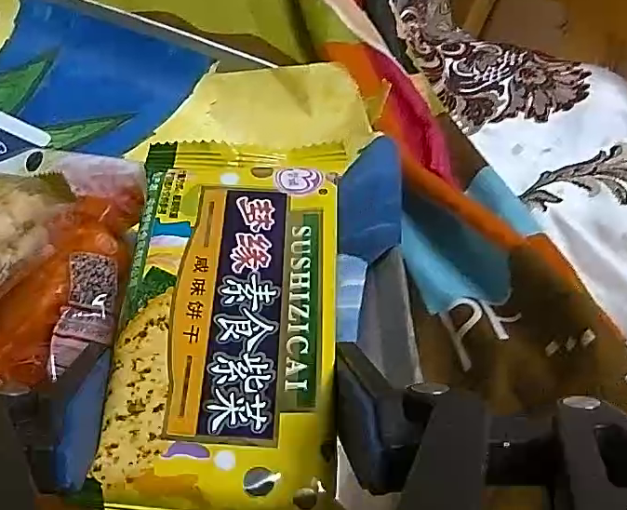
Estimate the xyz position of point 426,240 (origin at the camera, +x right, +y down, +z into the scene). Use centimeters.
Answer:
(4.3, -0.5, 26.1)

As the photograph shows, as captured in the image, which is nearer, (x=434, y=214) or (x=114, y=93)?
(x=434, y=214)

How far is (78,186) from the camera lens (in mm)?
196

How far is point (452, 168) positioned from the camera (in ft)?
1.14

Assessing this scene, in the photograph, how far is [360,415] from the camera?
11.2 cm

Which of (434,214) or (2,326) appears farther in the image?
(434,214)

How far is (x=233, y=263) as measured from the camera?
0.15 m

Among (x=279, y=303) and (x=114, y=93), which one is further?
(x=114, y=93)

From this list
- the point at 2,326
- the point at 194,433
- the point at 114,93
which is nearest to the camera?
the point at 194,433

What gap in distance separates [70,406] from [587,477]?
74mm

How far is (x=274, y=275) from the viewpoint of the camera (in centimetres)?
14.9

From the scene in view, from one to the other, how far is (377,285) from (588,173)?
15.8 centimetres

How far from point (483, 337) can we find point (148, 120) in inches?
6.85

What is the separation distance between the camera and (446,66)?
0.46m

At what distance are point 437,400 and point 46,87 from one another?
250 millimetres

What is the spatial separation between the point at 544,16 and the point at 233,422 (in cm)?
54.5

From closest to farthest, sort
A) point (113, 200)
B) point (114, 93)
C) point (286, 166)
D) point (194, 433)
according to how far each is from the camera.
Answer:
point (194, 433) < point (286, 166) < point (113, 200) < point (114, 93)

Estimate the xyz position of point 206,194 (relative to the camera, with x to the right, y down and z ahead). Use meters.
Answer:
(-0.025, -0.014, 0.164)

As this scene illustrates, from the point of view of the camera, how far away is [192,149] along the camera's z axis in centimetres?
17.4

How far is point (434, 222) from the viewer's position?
26.3cm

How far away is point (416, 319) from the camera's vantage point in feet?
0.78

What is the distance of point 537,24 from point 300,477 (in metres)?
0.56

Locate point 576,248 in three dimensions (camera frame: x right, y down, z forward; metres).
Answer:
(0.121, -0.001, 0.304)
